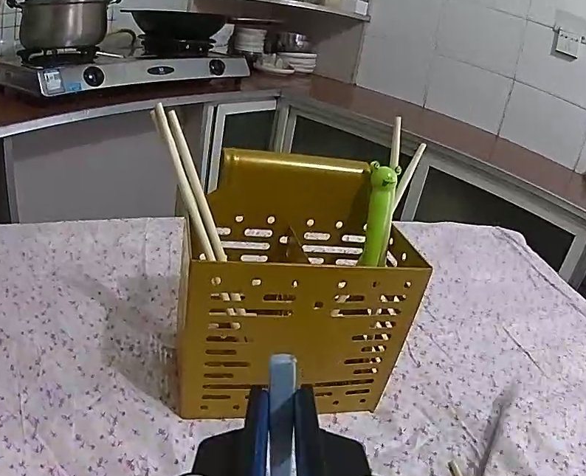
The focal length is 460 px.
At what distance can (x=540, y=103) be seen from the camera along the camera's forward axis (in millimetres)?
1489

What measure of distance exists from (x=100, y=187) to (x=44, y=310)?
0.867 meters

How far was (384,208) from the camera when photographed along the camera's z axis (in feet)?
1.065

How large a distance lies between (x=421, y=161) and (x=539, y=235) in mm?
391

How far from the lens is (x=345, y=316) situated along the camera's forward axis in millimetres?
283

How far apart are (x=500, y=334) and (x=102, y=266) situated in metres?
0.428

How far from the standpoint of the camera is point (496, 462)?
30.2cm

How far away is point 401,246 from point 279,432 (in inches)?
9.13

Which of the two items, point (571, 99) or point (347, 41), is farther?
point (347, 41)

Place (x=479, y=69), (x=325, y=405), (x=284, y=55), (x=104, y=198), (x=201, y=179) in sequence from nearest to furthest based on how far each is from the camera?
(x=325, y=405) < (x=104, y=198) < (x=201, y=179) < (x=479, y=69) < (x=284, y=55)

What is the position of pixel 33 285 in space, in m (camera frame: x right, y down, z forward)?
(-0.244, 0.039, 0.378)

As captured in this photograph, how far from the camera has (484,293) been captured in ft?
1.739

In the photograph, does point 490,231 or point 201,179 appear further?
point 201,179

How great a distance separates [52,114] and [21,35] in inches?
13.41

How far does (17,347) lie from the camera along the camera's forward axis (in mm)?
307

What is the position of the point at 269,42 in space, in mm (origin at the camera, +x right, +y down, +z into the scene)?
(-98, -885, 1923)

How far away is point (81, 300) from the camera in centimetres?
37.6

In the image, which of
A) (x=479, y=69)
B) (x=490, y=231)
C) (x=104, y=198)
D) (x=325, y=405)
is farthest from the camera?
(x=479, y=69)

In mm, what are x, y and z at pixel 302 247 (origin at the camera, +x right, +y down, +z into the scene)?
(7, 7, 331)

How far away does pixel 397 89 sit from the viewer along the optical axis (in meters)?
1.833

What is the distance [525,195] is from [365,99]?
0.758m

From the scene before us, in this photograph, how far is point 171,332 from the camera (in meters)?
0.367

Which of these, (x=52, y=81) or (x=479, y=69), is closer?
(x=52, y=81)
